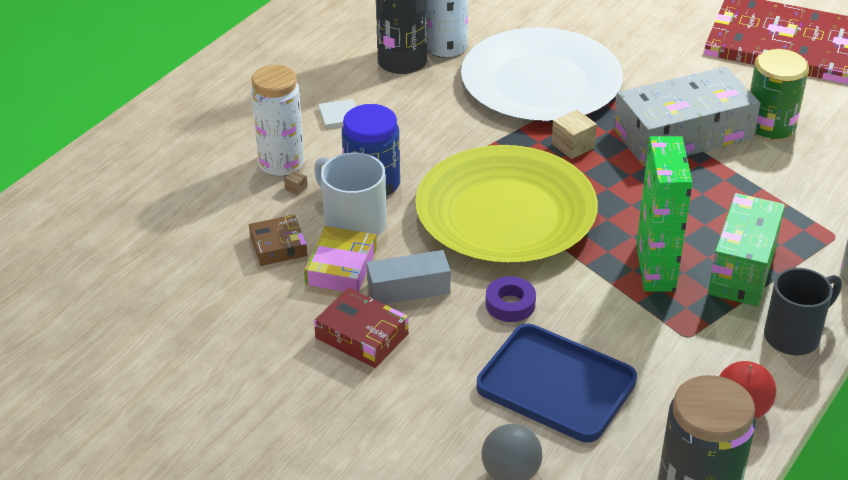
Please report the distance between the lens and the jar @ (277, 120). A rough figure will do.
Looks like 1.9 m.
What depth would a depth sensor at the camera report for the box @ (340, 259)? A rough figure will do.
Its depth is about 1.8 m.
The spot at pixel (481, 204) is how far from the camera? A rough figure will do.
About 1.9 m.
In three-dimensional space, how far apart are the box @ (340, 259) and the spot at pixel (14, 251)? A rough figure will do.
Around 0.4 m, point to point.
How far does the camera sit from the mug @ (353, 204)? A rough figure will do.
It's roughly 1.8 m from the lens.
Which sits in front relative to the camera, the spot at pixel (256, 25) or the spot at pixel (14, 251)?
The spot at pixel (14, 251) is nearer.
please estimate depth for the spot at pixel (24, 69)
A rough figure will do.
3.4 m, roughly.
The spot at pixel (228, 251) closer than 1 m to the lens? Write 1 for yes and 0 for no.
0
